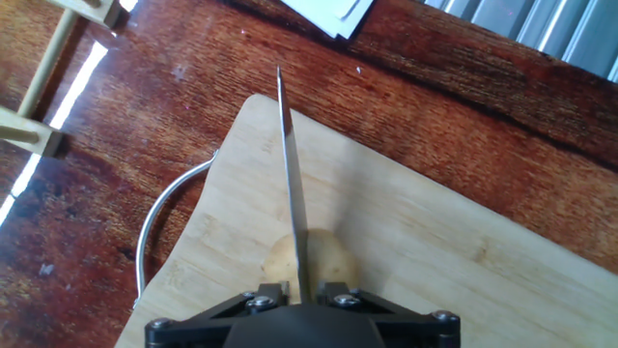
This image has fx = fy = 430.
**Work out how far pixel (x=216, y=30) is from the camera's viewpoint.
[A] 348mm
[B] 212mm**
A

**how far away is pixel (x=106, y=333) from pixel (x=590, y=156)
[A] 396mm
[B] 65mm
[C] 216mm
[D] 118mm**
A

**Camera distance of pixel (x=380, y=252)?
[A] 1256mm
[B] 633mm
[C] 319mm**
C

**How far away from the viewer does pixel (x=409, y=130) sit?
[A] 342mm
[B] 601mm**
A

